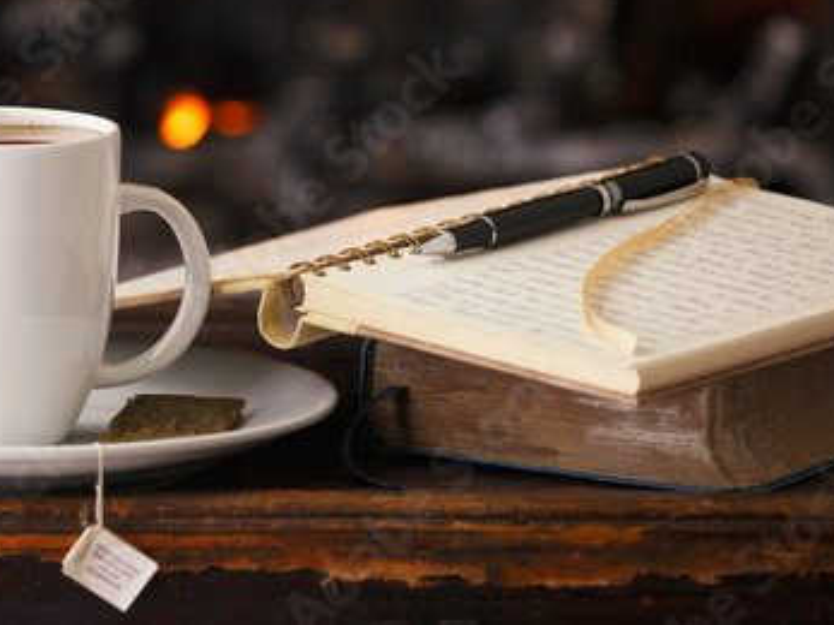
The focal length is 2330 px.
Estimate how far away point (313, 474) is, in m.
0.742
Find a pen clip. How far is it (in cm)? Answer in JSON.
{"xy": [664, 198], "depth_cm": 84.0}
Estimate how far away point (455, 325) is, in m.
0.707
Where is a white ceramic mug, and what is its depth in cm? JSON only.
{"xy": [1, 270], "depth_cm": 70.3}
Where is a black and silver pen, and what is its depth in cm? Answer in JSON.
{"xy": [578, 205], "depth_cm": 80.8}
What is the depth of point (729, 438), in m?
0.715
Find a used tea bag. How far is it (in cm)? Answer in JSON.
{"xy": [171, 417], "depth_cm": 74.4}
